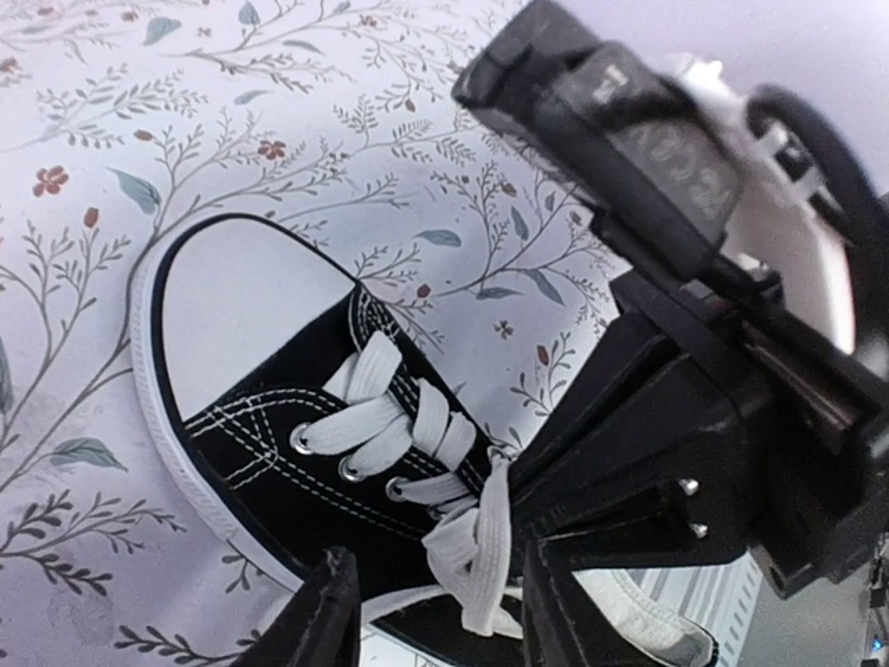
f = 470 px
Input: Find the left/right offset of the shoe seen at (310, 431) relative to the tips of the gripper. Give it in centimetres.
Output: 3.6 cm to the left, more or less.
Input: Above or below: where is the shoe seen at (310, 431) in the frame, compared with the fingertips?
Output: The shoe seen at (310, 431) appears above the fingertips in the frame.
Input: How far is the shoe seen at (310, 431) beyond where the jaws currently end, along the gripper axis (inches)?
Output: 1.4 in in the pointing direction.
